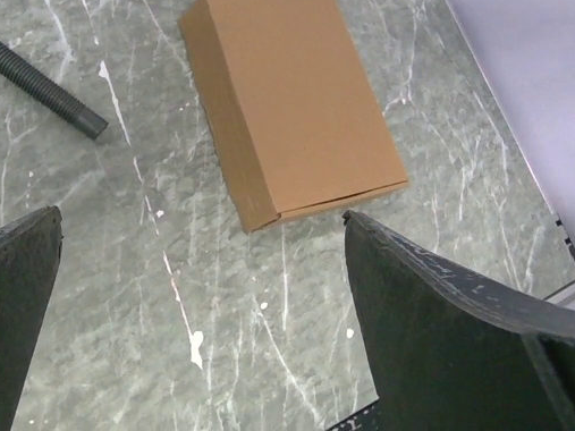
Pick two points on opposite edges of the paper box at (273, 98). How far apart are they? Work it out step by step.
True size: about 20.0 cm
Edge pixels: (206, 119), (364, 71)
Size in the image = sqrt((364 - 206)^2 + (119 - 71)^2) = 165 px
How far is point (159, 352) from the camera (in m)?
0.448
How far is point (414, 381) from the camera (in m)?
0.097
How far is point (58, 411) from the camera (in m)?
0.401
